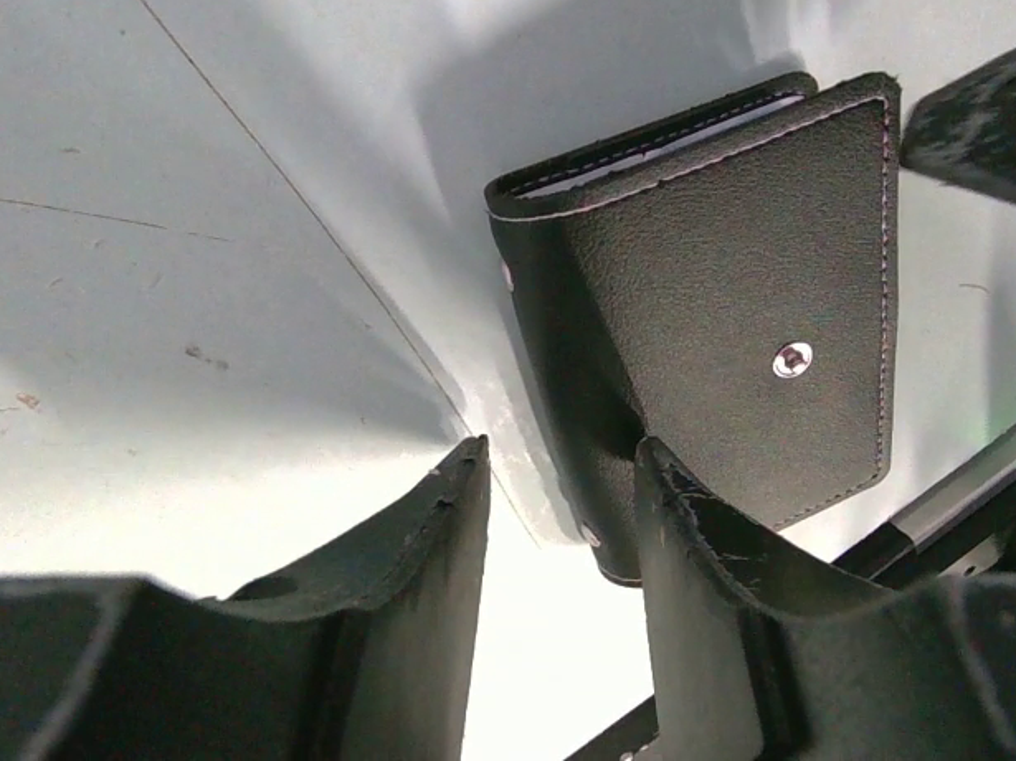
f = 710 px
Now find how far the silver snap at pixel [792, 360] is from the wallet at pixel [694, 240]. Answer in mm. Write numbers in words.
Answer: forty millimetres
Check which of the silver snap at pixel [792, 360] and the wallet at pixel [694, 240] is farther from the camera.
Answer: the silver snap
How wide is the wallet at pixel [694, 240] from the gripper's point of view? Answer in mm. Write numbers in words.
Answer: seventy-nine millimetres
